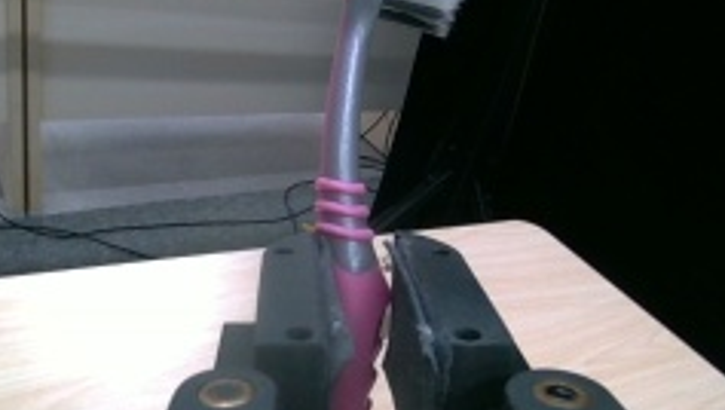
Between the pink-and-grey toothbrush at (350, 283) and the spot at pixel (298, 74), which is at greater depth? Format: JSON
=> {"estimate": "spot at pixel (298, 74)"}
Estimate the distance that separates the pink-and-grey toothbrush at (350, 283) and the spot at pixel (570, 197). I need it in meters. Format: JSON
=> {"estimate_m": 1.36}
quick check: the spot at pixel (292, 120) or the spot at pixel (172, 19) closer to cam? Format: JSON
=> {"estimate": "spot at pixel (172, 19)"}
Compared with the spot at pixel (714, 224), is the spot at pixel (570, 197) closer to the camera? Format: JSON
=> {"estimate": false}
